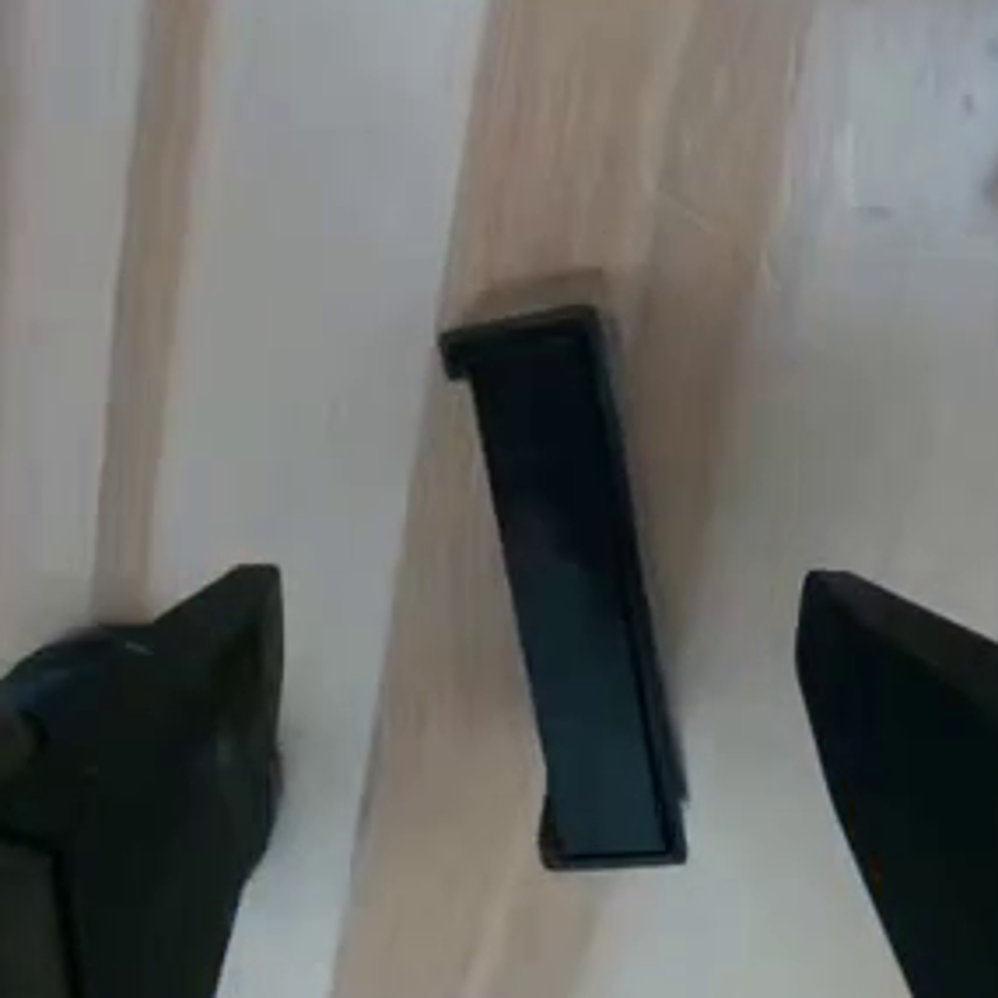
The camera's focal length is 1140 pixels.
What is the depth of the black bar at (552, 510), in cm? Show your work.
Real size ≈ 6.0 cm
Opposite edges: (517, 315), (616, 866)
Size in pixels = √((616 - 517)² + (866 - 315)²) = 560 px
Depth = focal length · real size / size in pixels = 1140 · 6.0 / 560 = 12.2 cm
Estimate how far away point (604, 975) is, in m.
0.165
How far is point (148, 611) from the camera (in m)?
0.163
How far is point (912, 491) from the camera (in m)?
0.140
